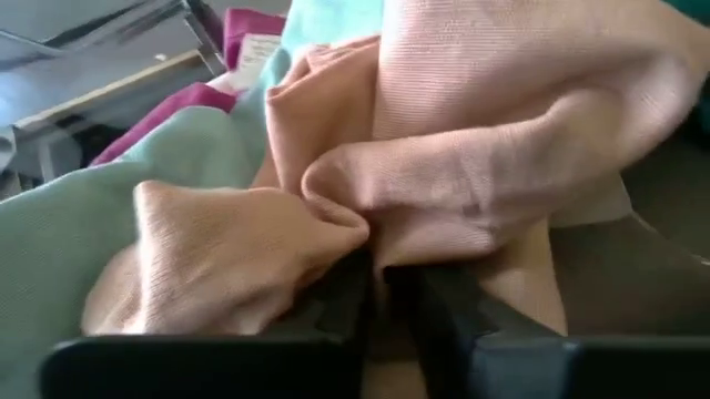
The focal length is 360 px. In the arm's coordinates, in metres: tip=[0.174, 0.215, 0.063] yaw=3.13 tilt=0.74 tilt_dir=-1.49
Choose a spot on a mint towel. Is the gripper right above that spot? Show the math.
Mint towel: pixel (67, 232)
Spot straight below the gripper: (390, 265)
Error right in the image ≈ -0.088 m
Error up in the image ≈ 0.006 m
Image right, in the arm's axes = (cos(yaw), sin(yaw)) = (cos(3.13), sin(3.13)) = (-1.000, 0.012)
Image up, in the arm's axes = (-sin(yaw), cos(yaw)) = (-0.012, -1.000)
Move = error right × image right + error up × image up = -0.088 × (-1.000, 0.012) + 0.006 × (-0.012, -1.000) = (0.088, -0.007) m
New position = tip + move = (0.174, 0.215) + (0.088, -0.007) = (0.262, 0.208) m
Length of the move = √(0.088² + (-0.007)²) = 0.088 m
Lined up (within 0.02 m)? 0.088 ≥ 0.02, so no
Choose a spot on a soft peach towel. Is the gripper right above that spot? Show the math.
Soft peach towel: pixel (466, 166)
Spot straight below the gripper: (390, 265)
Error right in the image ≈ 0.017 m
Error up in the image ≈ 0.012 m
Image right, in the arm's axes = (cos(yaw), sin(yaw)) = (cos(3.13), sin(3.13)) = (-1.000, 0.012)
Image up, in the arm's axes = (-sin(yaw), cos(yaw)) = (-0.012, -1.000)
Move = error right × image right + error up × image up = 0.017 × (-1.000, 0.012) + 0.012 × (-0.012, -1.000) = (-0.017, -0.012) m
New position = tip + move = (0.174, 0.215) + (-0.017, -0.012) = (0.157, 0.203) m
Length of the move = √((-0.017)² + (-0.012)²) = 0.021 m
Lined up (within 0.02 m)? 0.021 ≥ 0.02, so no
